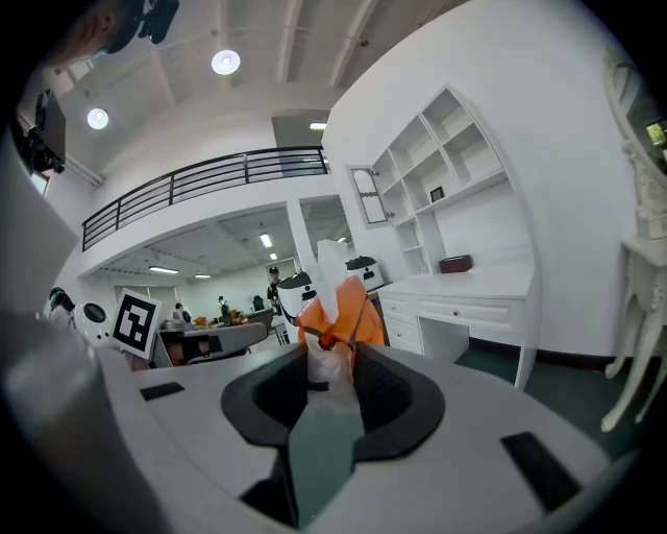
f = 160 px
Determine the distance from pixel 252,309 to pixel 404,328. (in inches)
239.7 in

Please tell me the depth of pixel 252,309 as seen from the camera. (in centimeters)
567.5 cm

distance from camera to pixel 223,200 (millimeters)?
2226 mm

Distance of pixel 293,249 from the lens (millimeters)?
5249 mm

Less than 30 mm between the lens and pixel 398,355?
no

